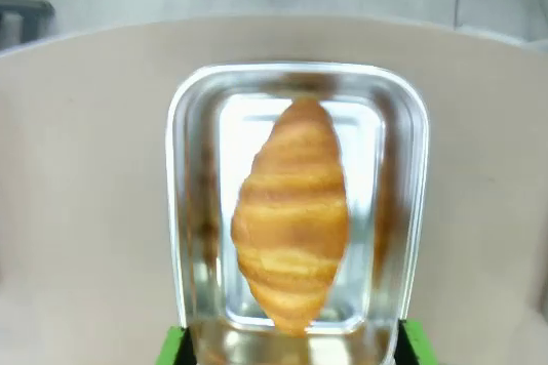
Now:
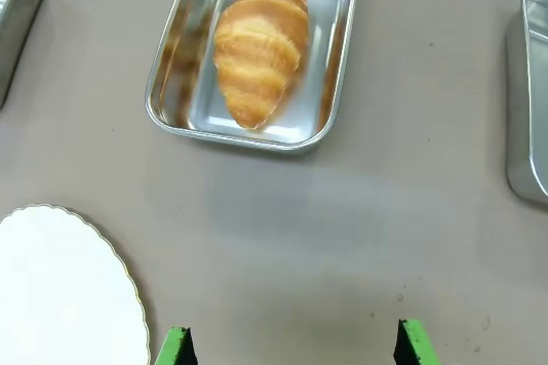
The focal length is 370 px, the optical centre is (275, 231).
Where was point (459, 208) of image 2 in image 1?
[496, 343]
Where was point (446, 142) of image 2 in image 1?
[494, 290]
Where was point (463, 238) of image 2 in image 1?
[496, 363]
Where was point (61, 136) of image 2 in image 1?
[82, 319]
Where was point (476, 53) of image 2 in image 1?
[541, 178]
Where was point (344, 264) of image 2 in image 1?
out of view
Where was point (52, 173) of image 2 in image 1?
[91, 352]
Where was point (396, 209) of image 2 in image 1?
[440, 356]
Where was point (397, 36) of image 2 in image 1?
[455, 174]
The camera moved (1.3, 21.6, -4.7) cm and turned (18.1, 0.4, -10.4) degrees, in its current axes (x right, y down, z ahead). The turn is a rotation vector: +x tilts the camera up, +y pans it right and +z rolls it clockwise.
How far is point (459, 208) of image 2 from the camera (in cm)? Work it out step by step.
Match in image 1: (496, 343)
Lens distortion: too large to triangulate
Depth ≈ 26.0 cm
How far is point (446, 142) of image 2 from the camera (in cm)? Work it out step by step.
Match in image 1: (494, 290)
Lens distortion: too large to triangulate
Depth ≈ 26.1 cm
